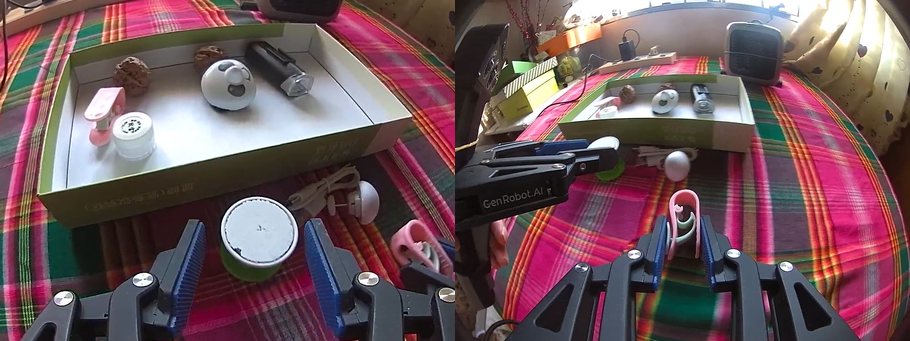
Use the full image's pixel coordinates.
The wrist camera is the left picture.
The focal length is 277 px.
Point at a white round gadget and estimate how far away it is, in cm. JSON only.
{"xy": [228, 84], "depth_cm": 19.8}
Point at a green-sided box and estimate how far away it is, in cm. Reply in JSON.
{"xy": [146, 196], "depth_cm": 13.1}
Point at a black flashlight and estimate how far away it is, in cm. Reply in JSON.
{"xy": [278, 68], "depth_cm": 21.7}
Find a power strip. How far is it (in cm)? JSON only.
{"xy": [74, 1], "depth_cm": 31.0}
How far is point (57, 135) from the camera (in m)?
0.144
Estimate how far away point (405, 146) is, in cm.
21.2
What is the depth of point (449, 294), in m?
0.063
